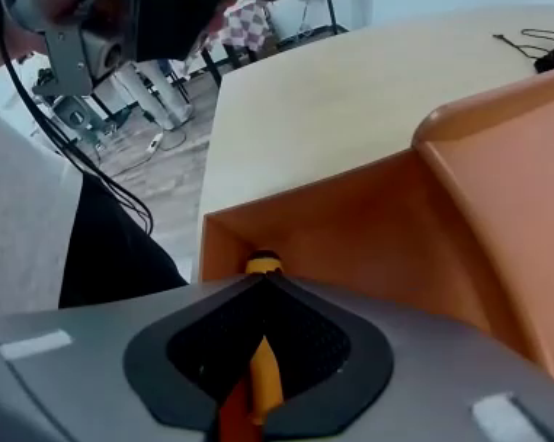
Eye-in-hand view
The actual distance between point (467, 208) and point (340, 96) is close to 0.21 meters.
The depth of point (224, 166) is 0.24 meters.
Measured from the camera, point (290, 35) is 2.00 meters away.
Between point (467, 208) and point (245, 137), the one lying at greater depth is point (245, 137).
Between point (151, 195) and point (340, 96), the more distant from the lens is point (151, 195).
